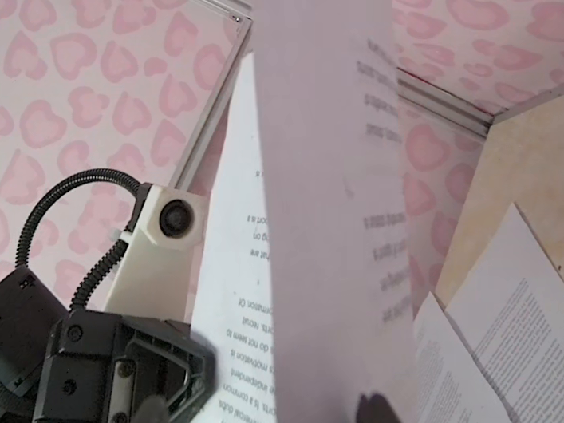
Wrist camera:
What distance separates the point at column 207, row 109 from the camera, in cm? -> About 80.7 centimetres.
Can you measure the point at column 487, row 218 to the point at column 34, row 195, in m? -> About 0.646 metres.
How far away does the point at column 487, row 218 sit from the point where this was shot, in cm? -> About 69.3 centimetres.
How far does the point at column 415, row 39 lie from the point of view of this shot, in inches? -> About 28.7 inches.
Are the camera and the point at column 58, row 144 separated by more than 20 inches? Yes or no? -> Yes.
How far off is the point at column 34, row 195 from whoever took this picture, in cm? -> About 80.9 centimetres.
